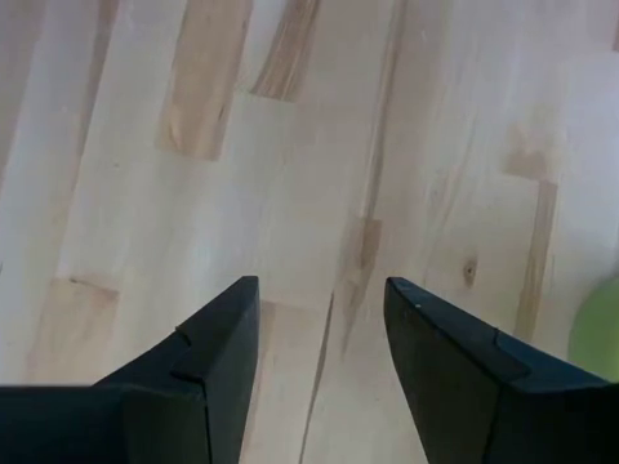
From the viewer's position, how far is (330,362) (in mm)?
264

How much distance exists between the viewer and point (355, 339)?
265 millimetres

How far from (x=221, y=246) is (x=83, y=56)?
15.4cm

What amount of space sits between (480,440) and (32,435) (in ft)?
0.206

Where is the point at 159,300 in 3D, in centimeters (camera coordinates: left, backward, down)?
(9.4, -26.0, 4.3)

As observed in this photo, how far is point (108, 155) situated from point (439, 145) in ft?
0.696

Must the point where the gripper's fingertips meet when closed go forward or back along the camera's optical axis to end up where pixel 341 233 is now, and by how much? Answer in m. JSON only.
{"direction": "forward", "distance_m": 0.159}

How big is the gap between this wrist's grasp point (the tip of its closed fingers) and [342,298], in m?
0.159

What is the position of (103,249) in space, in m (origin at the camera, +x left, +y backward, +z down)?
(0.130, -0.259, 0.011)

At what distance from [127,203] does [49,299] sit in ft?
0.254

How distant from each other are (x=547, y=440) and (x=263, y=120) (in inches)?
9.60

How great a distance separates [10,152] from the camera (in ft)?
0.850

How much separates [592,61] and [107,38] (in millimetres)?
320

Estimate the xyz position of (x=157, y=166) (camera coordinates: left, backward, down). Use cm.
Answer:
(9.7, -26.4, -4.2)

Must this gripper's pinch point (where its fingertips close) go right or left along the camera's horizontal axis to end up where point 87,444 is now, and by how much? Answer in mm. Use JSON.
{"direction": "left", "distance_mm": 25}

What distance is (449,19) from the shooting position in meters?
0.279

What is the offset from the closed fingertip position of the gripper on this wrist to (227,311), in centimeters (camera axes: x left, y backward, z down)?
(2.2, 2.7, -0.2)

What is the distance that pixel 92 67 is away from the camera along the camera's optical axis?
10.42 inches

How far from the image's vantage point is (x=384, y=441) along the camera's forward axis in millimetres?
263

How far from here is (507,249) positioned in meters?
0.274

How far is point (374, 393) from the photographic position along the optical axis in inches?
10.41

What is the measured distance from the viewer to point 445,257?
27.1 centimetres
